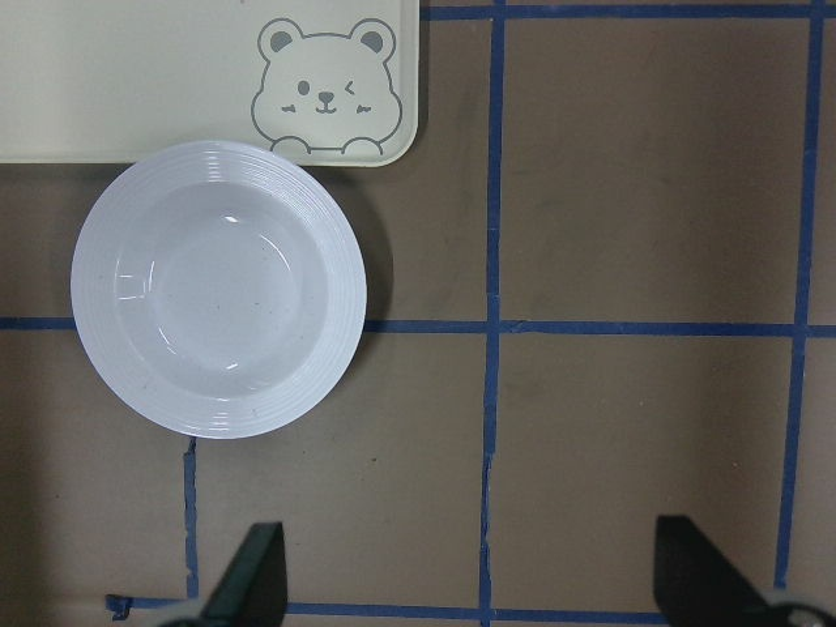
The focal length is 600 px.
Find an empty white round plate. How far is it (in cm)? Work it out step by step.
Location: (220, 288)
Edges: (71, 290), (366, 290)
Apparent size = 366 − 71 = 295 px
Physical size ≈ 22.3 cm
Depth = focal length × physical size / apparent size = 600 × 22.3 / 295 = 45.4 cm
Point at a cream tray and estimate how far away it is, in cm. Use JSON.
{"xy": [131, 79], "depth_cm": 46.7}
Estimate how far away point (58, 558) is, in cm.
50.9
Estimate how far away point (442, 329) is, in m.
0.480
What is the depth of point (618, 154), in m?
0.463
